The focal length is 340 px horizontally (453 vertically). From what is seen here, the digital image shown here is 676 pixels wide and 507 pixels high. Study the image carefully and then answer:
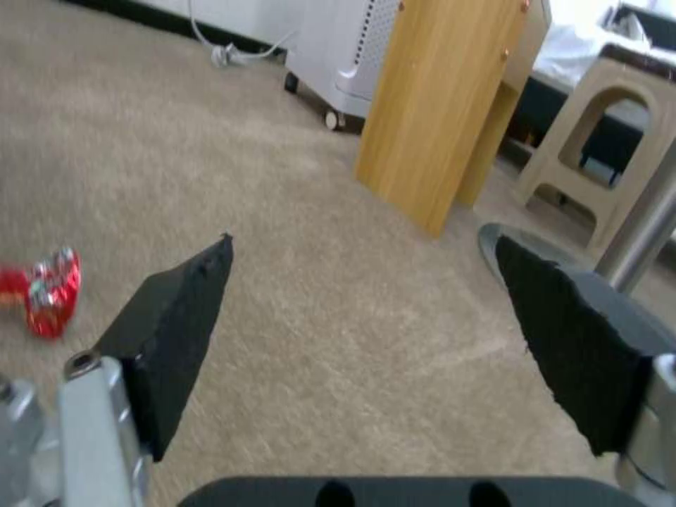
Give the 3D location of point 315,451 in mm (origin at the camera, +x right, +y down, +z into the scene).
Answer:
(-22, 138, 316)

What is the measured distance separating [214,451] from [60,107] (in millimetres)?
506

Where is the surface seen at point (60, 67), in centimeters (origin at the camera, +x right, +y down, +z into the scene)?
(-51.0, -25.4, 62.0)

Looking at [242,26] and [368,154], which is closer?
[368,154]

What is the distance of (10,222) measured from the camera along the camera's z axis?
348 millimetres

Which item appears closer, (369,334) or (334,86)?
(369,334)

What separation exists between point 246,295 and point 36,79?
481 mm

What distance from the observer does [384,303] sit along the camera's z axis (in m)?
0.515

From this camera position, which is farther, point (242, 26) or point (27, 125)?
point (242, 26)

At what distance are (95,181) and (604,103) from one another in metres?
1.371

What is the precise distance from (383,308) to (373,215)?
0.232 metres

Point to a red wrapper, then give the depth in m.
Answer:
(46, 292), 0.270 m

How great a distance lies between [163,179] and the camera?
1.649 ft

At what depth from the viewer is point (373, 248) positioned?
0.612m

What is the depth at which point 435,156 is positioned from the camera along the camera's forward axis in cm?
69.6

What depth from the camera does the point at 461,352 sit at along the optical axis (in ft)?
1.679

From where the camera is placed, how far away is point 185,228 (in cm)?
44.9

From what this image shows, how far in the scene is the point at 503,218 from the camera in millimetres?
1070
